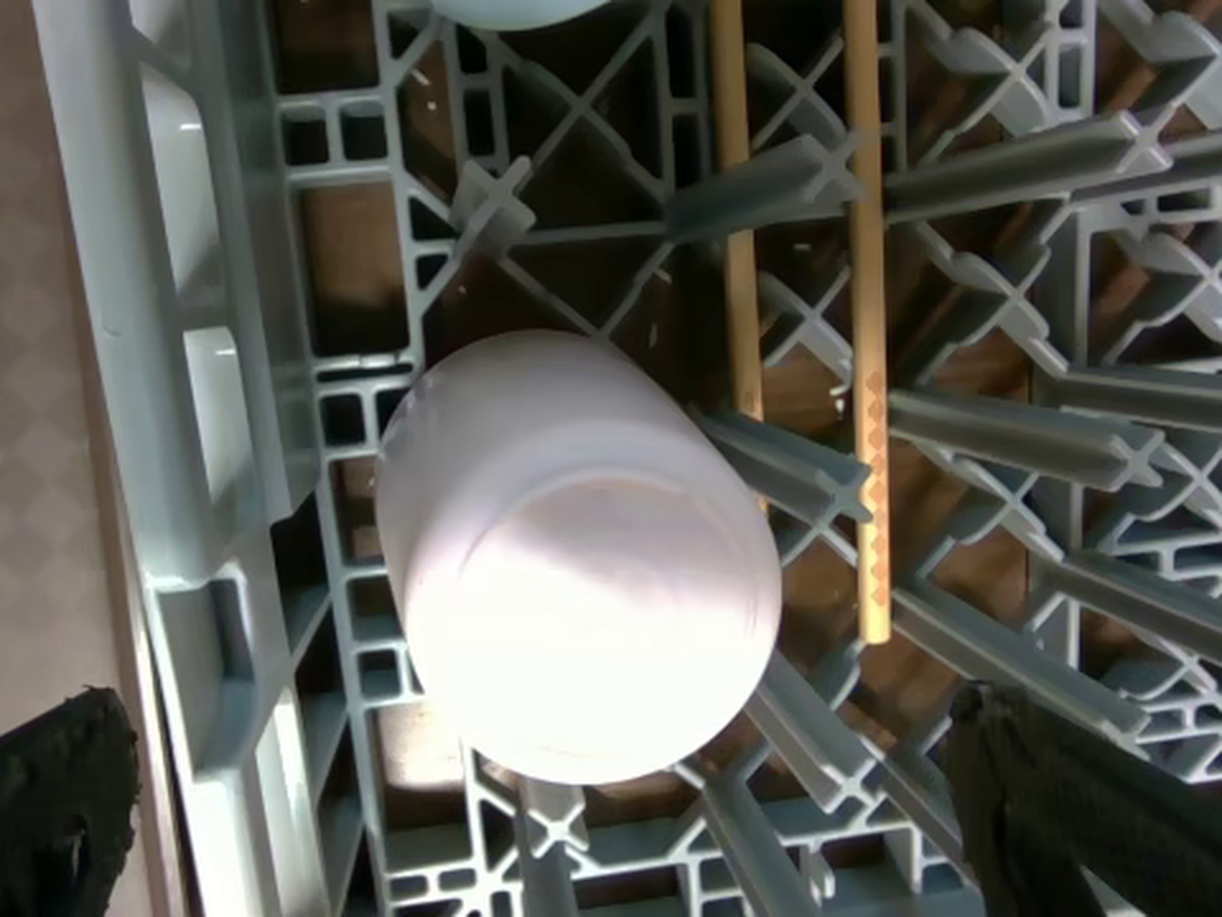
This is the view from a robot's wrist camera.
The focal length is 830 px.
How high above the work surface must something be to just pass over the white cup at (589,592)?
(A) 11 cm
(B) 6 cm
(A) 11 cm
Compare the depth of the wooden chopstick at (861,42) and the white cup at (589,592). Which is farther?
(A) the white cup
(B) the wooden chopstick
(B) the wooden chopstick
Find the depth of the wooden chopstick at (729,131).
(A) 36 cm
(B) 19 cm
(B) 19 cm
